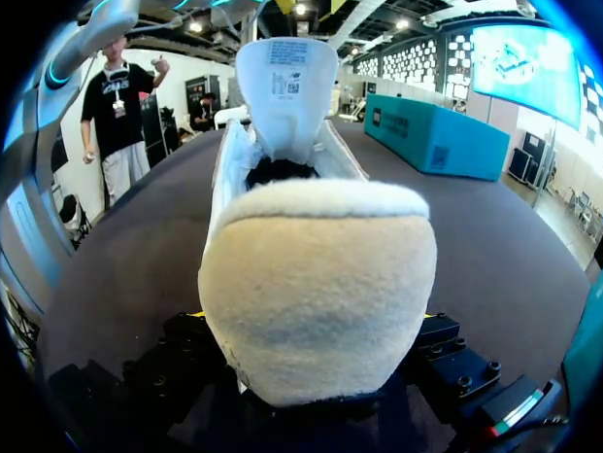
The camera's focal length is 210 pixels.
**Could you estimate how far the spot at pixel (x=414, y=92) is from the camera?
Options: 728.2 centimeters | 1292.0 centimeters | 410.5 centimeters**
410.5 centimeters

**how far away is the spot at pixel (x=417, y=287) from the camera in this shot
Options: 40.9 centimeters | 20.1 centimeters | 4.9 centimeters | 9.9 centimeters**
4.9 centimeters

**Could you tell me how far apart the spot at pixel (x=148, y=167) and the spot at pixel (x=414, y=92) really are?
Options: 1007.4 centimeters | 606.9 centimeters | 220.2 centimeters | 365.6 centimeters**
606.9 centimeters

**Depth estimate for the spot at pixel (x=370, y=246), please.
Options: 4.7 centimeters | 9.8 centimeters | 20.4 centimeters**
4.7 centimeters

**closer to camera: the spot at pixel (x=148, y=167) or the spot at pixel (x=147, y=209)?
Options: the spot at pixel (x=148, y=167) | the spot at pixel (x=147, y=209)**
the spot at pixel (x=147, y=209)

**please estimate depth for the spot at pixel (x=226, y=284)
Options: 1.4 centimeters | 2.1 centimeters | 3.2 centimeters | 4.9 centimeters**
4.9 centimeters

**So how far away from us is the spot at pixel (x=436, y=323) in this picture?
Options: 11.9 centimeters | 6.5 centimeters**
6.5 centimeters

